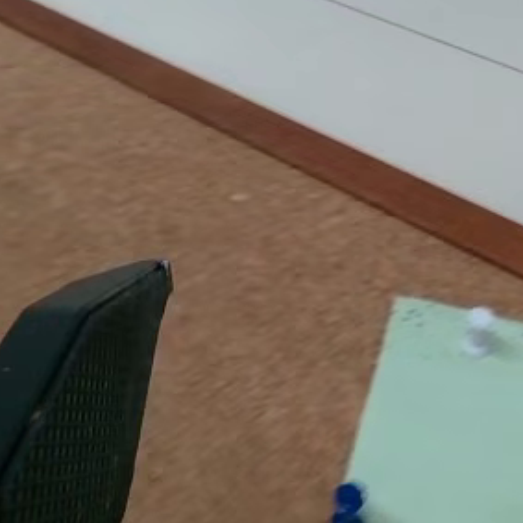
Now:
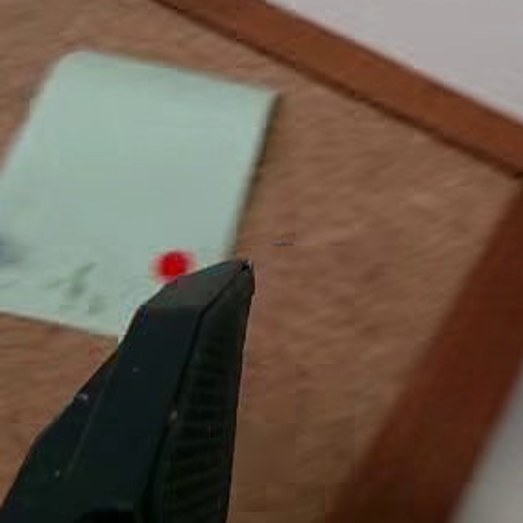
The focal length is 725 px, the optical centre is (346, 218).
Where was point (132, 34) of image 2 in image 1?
[436, 279]
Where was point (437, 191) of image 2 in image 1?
out of view
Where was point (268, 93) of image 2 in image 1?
out of view
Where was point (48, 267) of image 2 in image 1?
out of view
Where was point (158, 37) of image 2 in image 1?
[460, 282]
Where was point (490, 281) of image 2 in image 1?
out of view
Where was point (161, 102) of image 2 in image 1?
[480, 355]
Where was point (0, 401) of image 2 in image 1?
out of view
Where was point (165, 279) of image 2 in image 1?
out of view
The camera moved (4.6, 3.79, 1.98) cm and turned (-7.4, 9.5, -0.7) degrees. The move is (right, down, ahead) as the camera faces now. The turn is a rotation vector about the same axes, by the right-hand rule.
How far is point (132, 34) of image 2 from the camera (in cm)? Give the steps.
Match in image 1: (436, 279)
Lens distortion: small
With the camera's turn undone = (436, 279) rotated by (7.4, -9.5, 0.7) degrees = (315, 185)
Parallax in x = 315 − 132 = 183 px
Pixels from centre = 315 − 346 = -31 px
Depth = (focal length × move right − pixels from centre × move ahead) / parallax = (725 × 4.6 − (-31) × 1.98) / 183 = (3335 − (-61.38)) / 183 = 3396.38 / 183 = 18.6 cm
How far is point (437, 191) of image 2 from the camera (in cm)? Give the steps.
Match in image 1: out of view, so can't triangulate
Depth by eye ≈ 16.4 cm
